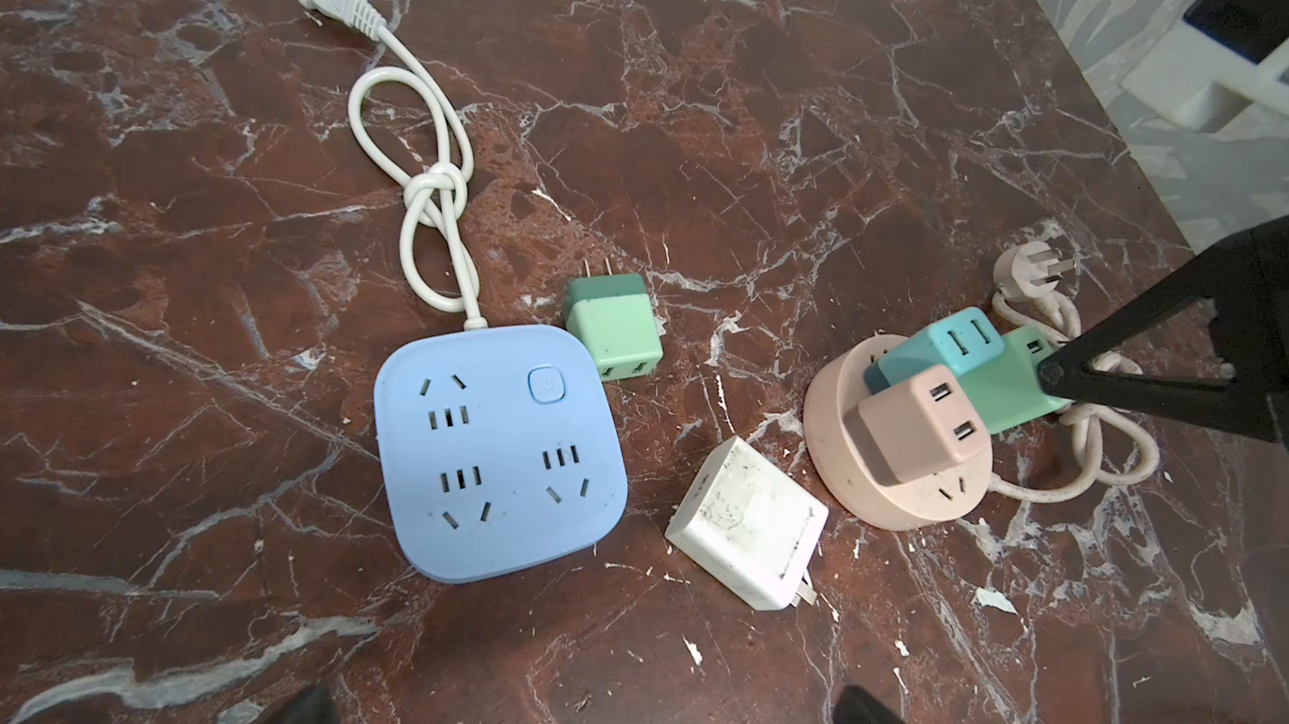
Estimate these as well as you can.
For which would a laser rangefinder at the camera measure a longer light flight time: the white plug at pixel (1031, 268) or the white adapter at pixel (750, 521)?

the white plug

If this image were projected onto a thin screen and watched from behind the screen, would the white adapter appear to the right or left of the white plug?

right

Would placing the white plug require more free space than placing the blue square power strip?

no

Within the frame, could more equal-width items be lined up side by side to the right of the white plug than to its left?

no

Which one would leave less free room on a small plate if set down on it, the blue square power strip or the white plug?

the blue square power strip

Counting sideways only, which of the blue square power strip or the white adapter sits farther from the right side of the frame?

the blue square power strip

